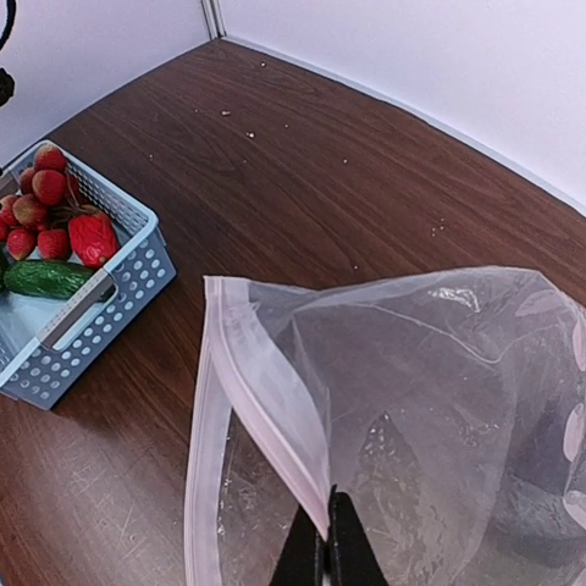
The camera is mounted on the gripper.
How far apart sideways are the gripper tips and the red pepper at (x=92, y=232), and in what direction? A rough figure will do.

24 centimeters to the left or so.

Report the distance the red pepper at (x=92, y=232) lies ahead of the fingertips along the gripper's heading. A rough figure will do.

Approximately 31 centimeters.

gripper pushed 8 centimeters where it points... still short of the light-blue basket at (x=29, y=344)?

yes

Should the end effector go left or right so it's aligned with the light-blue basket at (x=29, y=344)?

Going by the photo, left.

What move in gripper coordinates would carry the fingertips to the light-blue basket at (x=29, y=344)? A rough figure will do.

You'd move 23 centimeters to the left, 6 centimeters down and 16 centimeters forward.

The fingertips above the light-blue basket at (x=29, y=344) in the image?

No.

